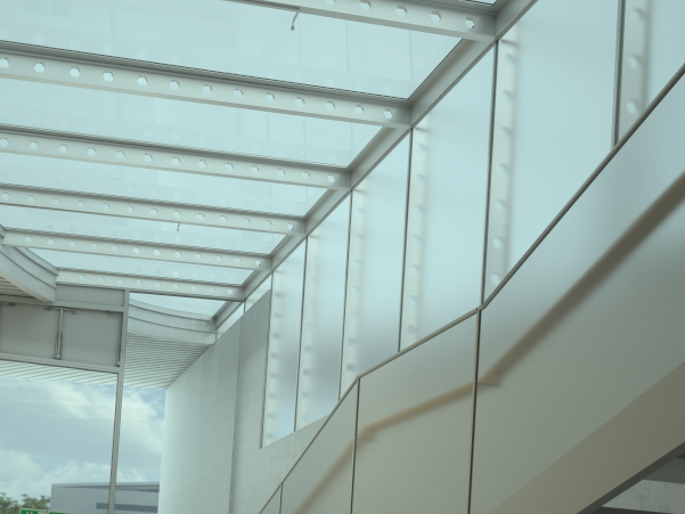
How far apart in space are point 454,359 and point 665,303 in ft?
5.00

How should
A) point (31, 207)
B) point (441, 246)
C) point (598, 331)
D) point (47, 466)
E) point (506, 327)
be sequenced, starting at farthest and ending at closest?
point (47, 466), point (31, 207), point (441, 246), point (506, 327), point (598, 331)

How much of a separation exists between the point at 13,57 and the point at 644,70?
541 centimetres

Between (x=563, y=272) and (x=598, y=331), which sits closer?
(x=598, y=331)

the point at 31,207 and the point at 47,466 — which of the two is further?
the point at 47,466

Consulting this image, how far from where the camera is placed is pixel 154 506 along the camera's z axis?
49.1 ft

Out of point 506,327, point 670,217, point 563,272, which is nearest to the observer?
point 670,217

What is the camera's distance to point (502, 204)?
816cm

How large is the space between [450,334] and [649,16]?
2969 mm

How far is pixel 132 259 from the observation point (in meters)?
15.2

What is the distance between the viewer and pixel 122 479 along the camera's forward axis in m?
14.9

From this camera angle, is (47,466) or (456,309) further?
(47,466)

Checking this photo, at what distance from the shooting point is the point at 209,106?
409 inches

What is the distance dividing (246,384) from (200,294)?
5.92 feet

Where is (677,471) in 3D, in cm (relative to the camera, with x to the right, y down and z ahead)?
(119, 75, 346)

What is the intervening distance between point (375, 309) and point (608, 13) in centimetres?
405

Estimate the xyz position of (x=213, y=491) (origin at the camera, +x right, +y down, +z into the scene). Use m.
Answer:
(-2.07, 3.68, 15.36)

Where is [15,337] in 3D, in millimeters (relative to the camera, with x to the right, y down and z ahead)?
(-5081, 1181, 15126)

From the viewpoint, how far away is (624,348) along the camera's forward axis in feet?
11.2

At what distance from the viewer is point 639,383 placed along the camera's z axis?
10.8ft

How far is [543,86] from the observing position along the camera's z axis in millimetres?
7917

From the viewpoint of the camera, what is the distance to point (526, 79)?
8205mm

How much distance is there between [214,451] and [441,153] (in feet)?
25.5
